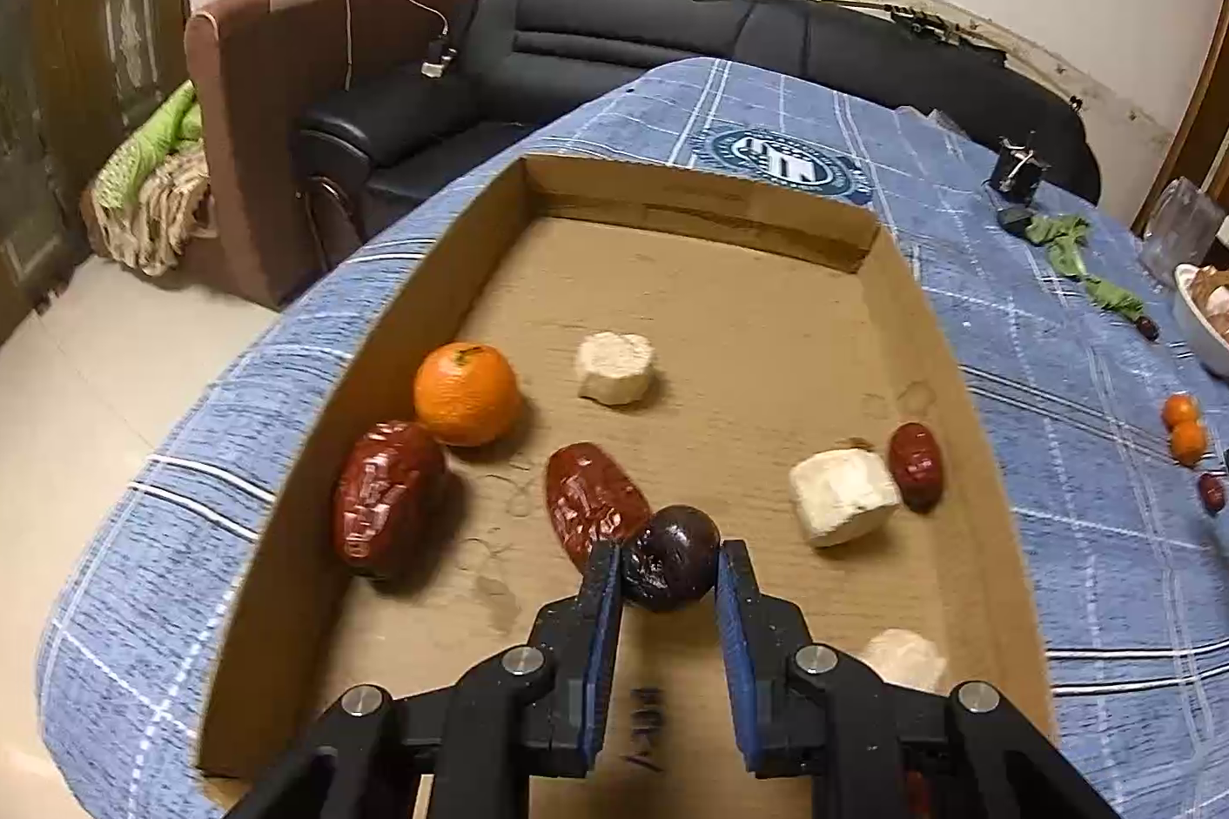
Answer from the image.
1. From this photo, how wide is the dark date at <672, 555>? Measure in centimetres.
~2.2 centimetres
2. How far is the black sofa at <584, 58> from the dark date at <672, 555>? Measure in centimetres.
~147.9 centimetres
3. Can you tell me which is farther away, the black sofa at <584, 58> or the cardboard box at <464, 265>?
the black sofa
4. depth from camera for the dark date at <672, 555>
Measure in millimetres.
~115 millimetres
